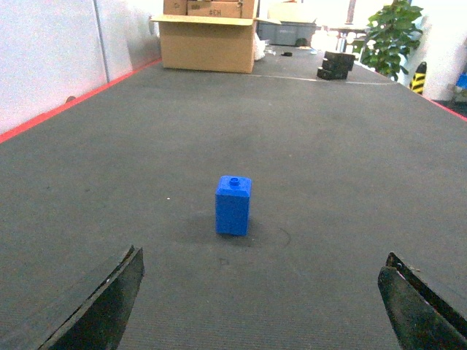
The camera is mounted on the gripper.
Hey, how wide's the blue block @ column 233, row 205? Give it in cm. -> Approximately 4.5 centimetres.
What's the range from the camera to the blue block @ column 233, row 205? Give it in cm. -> Approximately 39.3 centimetres.
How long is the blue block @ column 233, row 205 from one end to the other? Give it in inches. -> Approximately 3.3 inches.
